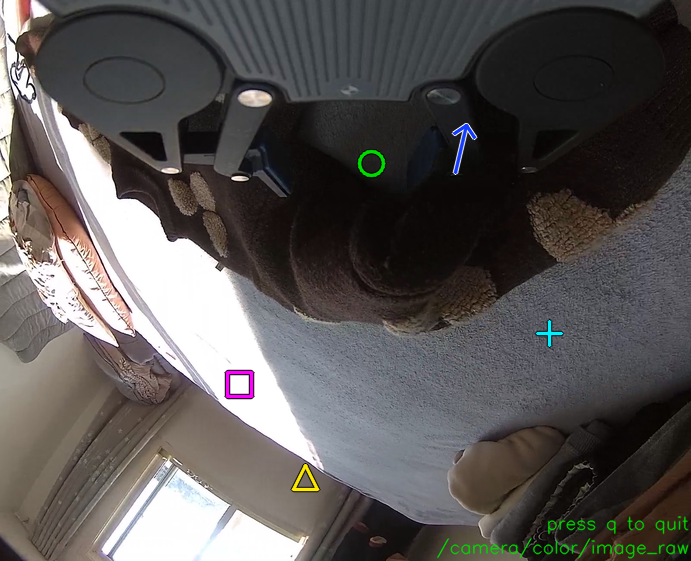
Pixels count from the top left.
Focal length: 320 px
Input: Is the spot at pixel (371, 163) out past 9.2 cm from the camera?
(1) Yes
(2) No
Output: 1
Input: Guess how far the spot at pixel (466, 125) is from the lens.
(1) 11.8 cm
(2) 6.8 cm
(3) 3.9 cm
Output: 2
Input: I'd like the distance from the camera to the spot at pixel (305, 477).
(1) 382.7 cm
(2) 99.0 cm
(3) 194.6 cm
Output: 3
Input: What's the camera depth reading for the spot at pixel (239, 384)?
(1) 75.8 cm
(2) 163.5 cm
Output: 1
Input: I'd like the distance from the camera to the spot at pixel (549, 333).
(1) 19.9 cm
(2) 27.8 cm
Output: 1
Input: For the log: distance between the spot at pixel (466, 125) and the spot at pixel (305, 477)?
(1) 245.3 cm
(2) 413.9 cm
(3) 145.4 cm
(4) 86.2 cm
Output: 1
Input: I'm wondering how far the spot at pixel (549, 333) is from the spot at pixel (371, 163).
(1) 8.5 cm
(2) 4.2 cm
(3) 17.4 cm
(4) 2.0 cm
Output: 3
